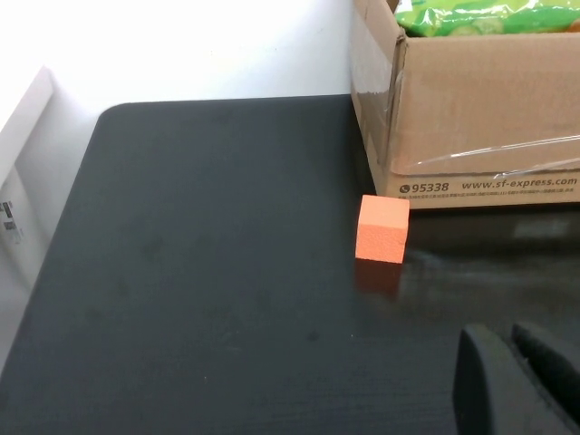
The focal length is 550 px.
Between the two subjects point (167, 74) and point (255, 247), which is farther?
point (167, 74)

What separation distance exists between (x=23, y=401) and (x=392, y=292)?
25.7 centimetres

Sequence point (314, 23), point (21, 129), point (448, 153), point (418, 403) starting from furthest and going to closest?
1. point (314, 23)
2. point (21, 129)
3. point (448, 153)
4. point (418, 403)

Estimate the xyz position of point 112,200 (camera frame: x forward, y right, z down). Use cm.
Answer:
(49.4, -15.6, -2.2)

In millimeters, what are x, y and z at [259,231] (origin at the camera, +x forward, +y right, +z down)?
(459, -23, 6)

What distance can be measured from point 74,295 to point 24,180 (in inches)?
13.76

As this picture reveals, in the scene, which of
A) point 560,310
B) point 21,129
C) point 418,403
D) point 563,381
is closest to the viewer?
point 563,381

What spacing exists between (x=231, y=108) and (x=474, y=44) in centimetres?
31.2

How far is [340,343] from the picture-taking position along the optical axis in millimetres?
371

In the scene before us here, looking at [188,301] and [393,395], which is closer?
[393,395]

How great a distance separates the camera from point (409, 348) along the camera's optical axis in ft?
1.203

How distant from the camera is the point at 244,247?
17.46 inches

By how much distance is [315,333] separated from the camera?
377mm

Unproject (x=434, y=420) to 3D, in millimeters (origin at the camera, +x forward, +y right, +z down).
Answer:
(327, 88, 117)

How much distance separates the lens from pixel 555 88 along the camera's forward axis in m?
0.396

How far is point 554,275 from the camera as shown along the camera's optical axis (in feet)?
1.366

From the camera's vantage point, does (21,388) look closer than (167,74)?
Yes

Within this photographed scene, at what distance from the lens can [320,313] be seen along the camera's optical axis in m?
0.391

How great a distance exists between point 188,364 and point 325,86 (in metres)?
0.390

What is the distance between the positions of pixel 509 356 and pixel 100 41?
58.8 cm

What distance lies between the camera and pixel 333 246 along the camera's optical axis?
1.454ft

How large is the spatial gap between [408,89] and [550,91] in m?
0.104

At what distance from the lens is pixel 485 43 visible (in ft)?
1.219
